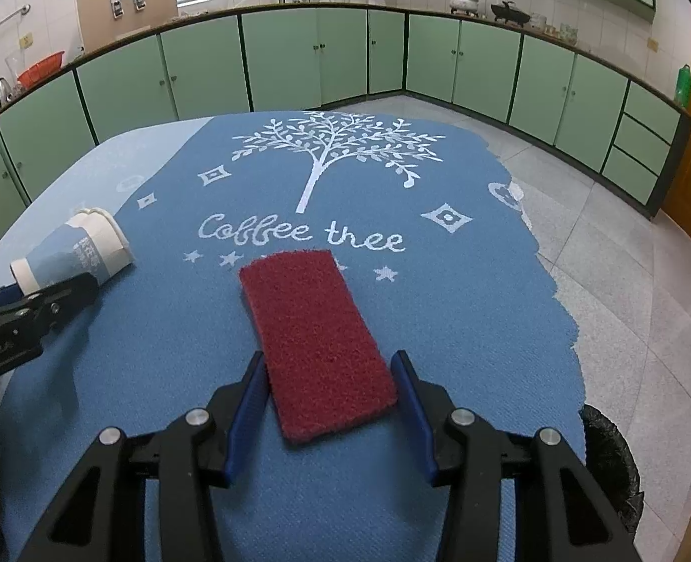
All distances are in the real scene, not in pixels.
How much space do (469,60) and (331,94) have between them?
3.310 ft

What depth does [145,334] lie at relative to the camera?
13.1 centimetres

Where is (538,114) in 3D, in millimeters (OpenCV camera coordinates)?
(1250, -1058, 1455)

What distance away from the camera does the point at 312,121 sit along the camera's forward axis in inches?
12.07

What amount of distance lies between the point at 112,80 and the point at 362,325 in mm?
1593

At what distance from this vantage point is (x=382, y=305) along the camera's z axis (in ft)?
0.48

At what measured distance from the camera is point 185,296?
14.8cm

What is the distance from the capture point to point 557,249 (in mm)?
930

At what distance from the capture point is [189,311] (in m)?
0.14

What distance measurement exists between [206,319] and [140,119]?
1.55m

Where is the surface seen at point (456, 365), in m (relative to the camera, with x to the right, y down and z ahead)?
(0.049, 0.037, 0.124)

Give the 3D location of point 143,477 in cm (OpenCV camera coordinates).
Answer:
(-5.4, 5.3, 5.6)

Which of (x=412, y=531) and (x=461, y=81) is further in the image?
(x=461, y=81)

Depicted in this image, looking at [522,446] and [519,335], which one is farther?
[519,335]

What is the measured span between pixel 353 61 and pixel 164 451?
2229mm

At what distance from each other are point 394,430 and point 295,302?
0.07 m

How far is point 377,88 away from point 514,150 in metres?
1.12

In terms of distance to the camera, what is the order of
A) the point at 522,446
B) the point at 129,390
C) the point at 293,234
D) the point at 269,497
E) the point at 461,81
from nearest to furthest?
the point at 522,446
the point at 269,497
the point at 129,390
the point at 293,234
the point at 461,81

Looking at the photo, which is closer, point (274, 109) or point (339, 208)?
point (339, 208)

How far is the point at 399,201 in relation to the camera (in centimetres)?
20.2

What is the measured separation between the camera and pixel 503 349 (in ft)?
0.42

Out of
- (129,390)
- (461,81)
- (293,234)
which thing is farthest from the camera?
(461,81)

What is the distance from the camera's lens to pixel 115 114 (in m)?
0.97
